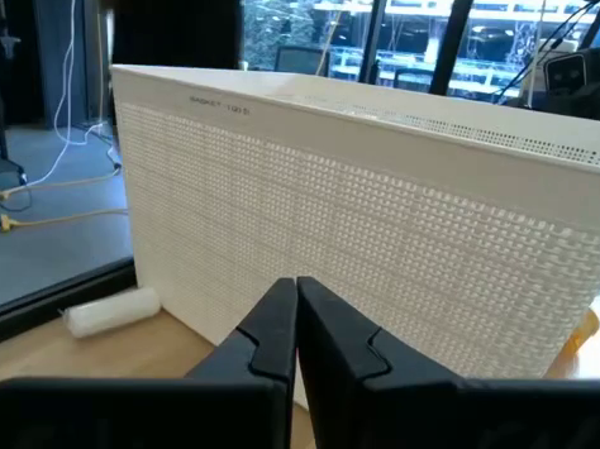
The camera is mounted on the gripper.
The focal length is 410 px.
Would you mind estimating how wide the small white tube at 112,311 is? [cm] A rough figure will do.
My estimate is 3 centimetres.

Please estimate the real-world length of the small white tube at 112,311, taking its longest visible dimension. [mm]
Around 78 millimetres, longest side.

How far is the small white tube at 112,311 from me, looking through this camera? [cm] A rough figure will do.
Close to 35 centimetres.

